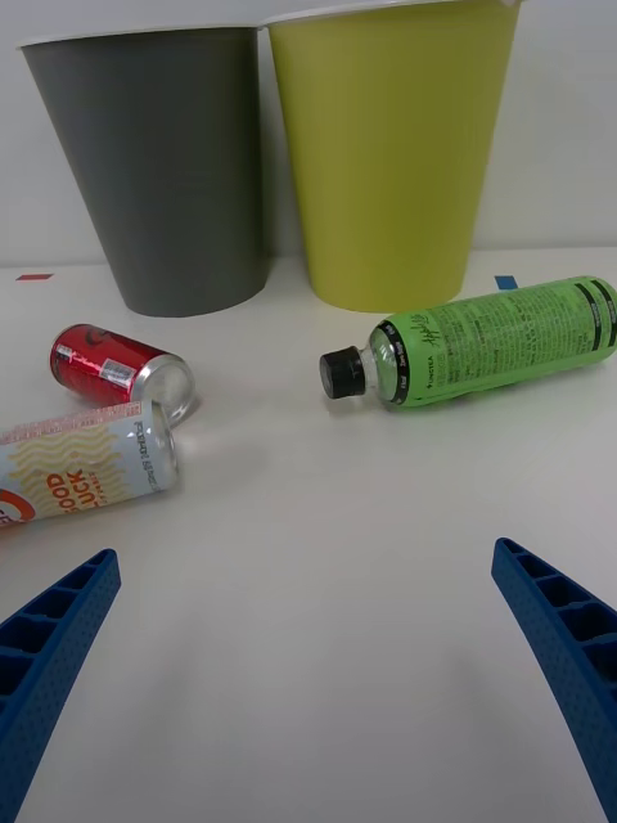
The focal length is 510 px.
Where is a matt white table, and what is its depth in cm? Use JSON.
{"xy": [334, 619], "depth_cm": 22.3}
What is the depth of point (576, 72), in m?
0.487
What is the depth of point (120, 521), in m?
0.281
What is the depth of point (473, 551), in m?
0.247
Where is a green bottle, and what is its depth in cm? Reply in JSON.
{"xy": [487, 342], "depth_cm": 31.5}
